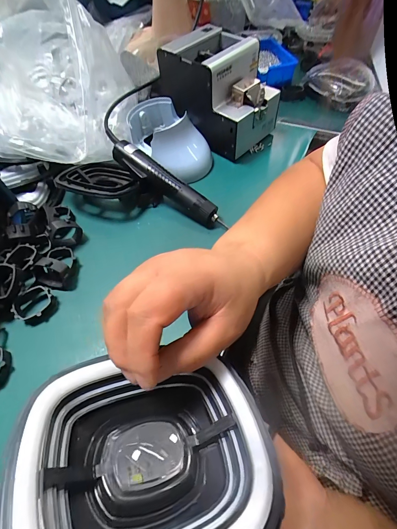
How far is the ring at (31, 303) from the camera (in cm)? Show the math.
Endpoints: (14, 317), (53, 295)
Physical span ≈ 6.1 cm
Span in the image = √((53 − 14)² + (317 − 295)²) = 45 px
Focal length ≈ 290 px
Distance from the camera = focal length × physical span / span in the image = 290 × 6.1 / 45 = 39.3 cm
